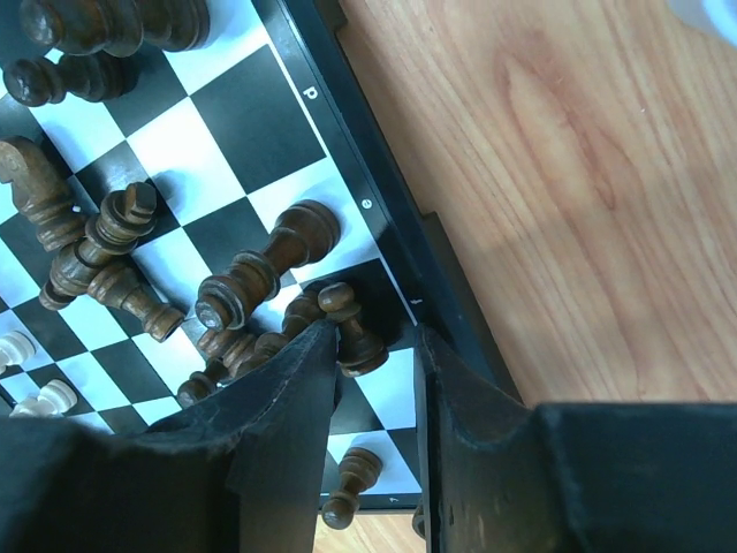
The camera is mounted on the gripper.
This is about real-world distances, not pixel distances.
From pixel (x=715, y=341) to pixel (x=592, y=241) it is 5cm.
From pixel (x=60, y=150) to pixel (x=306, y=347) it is 12cm.
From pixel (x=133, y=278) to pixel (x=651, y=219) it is 17cm.
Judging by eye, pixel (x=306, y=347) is 12cm from the camera.
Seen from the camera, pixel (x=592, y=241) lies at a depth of 13cm.
